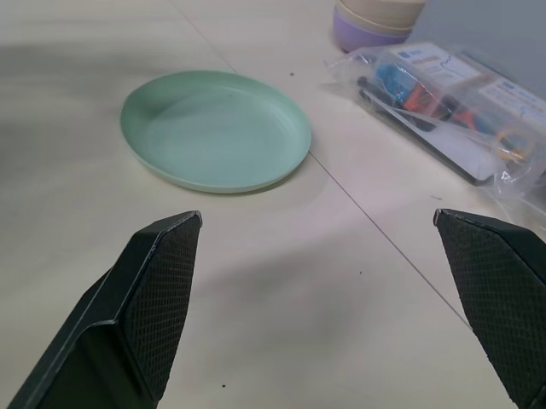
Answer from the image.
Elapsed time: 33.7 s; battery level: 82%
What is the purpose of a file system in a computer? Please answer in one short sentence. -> A file system organises how data is stored and retrieved on a storage device.
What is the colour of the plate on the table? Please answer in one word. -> Green
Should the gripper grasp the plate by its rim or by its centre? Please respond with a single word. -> Rim
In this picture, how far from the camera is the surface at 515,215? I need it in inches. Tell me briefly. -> 13.5 inches, roughly.
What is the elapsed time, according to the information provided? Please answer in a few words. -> 33.7 seconds
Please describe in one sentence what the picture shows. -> Two dark gripper fingers are positioned over a pale surface holding a shallow round dish, a clear plastic bag of assorted items and some stacked bowl-like containers.
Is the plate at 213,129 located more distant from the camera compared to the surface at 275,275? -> Yes
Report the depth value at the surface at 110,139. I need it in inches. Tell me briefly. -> 12.6 inches.
